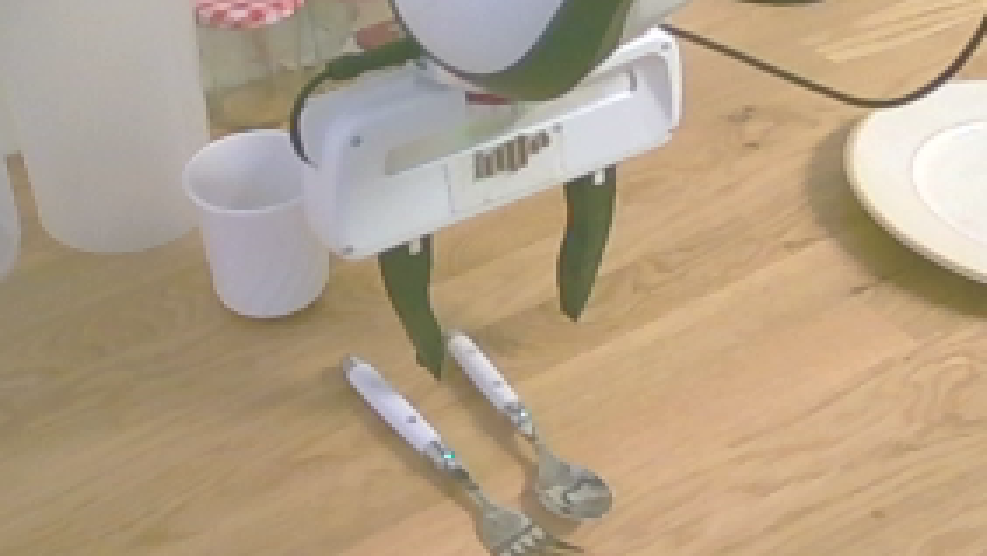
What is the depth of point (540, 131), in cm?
65.8
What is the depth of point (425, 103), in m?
0.615
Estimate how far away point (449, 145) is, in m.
0.636
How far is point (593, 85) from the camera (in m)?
0.665
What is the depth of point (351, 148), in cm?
60.5
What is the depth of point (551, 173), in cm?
67.4
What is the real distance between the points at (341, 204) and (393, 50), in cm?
7.3
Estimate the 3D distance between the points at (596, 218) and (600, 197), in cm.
1.3
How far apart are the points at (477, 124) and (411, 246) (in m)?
0.069
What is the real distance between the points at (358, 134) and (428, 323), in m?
0.127
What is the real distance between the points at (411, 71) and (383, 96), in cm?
1.9
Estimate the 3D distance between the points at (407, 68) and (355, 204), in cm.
6.6
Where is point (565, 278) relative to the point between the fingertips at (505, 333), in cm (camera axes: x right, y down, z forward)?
3.3, -3.0, 0.6
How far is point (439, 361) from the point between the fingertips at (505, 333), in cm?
4.9
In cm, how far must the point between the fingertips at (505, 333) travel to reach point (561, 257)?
5.2
